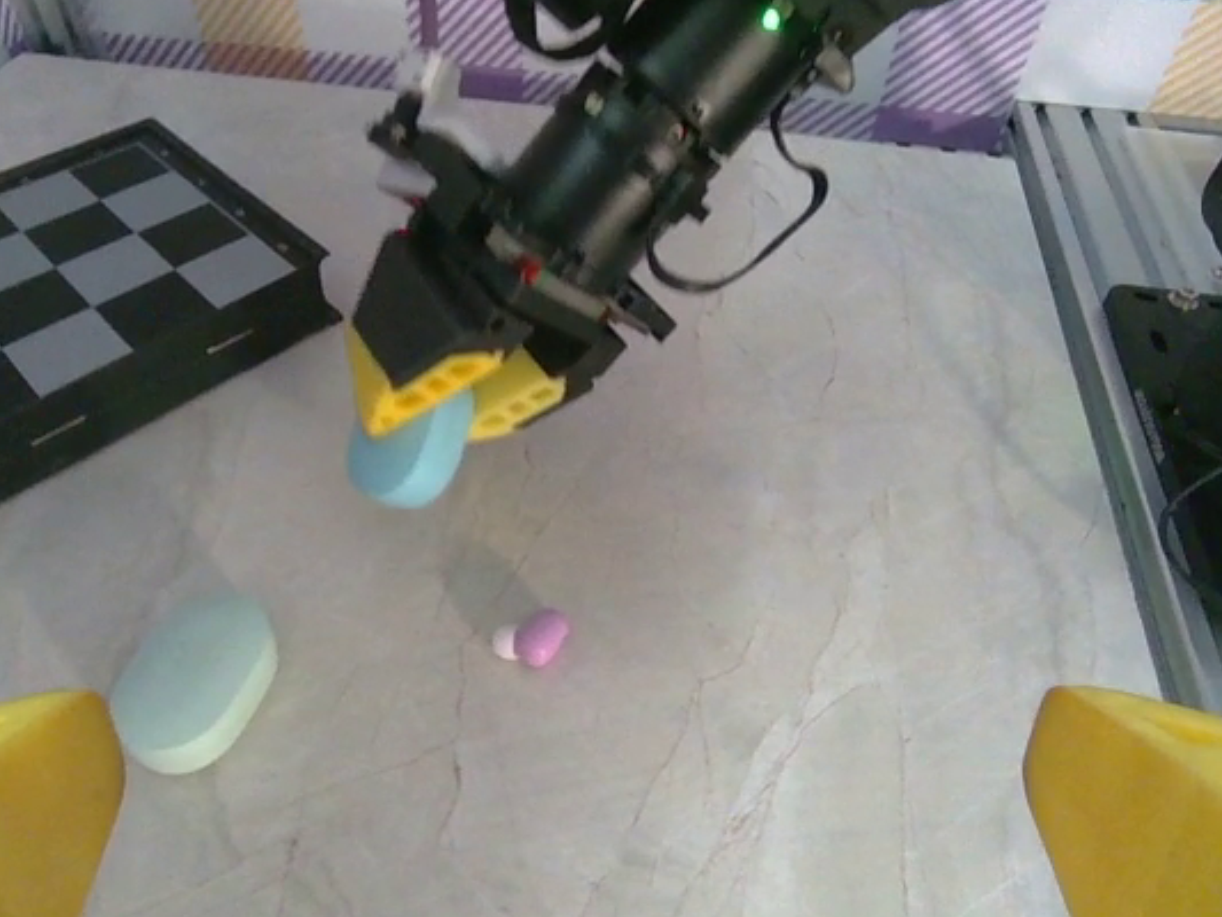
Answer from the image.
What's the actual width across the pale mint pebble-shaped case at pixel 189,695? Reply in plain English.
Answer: For the pale mint pebble-shaped case at pixel 189,695, the width is 0.044 m.
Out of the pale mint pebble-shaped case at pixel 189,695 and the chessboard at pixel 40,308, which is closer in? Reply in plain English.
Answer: Comparing the pale mint pebble-shaped case at pixel 189,695 and the chessboard at pixel 40,308, the smaller distance from the camera belongs to the pale mint pebble-shaped case.
